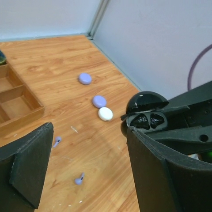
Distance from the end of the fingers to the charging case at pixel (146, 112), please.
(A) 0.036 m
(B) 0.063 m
(B) 0.063 m

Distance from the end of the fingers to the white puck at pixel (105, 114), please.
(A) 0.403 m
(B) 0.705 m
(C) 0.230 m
(A) 0.403 m

